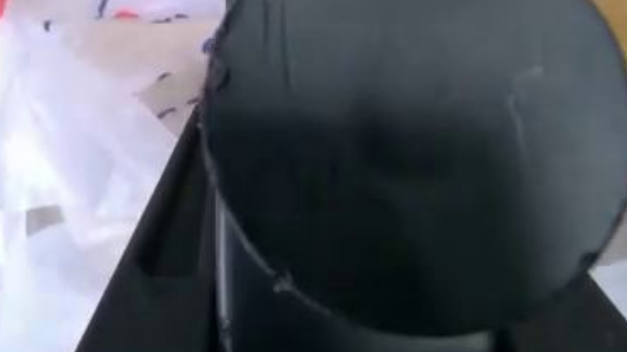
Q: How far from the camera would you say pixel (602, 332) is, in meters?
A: Estimated at 0.079 m.
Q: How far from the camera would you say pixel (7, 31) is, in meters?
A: Estimated at 0.161 m.
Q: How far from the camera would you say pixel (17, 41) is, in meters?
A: Estimated at 0.164 m.
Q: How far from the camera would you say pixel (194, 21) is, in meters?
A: Estimated at 0.190 m.
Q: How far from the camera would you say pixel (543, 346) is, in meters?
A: Estimated at 0.076 m.
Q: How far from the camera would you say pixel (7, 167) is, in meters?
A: Estimated at 0.154 m.
